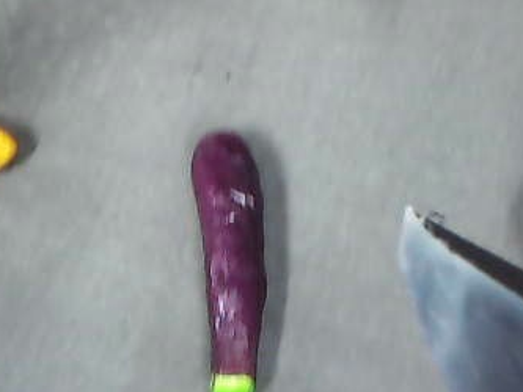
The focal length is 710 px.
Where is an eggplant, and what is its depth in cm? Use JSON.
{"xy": [231, 248], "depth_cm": 39.0}
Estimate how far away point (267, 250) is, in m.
0.421
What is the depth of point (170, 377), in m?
0.408
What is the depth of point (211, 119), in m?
0.474
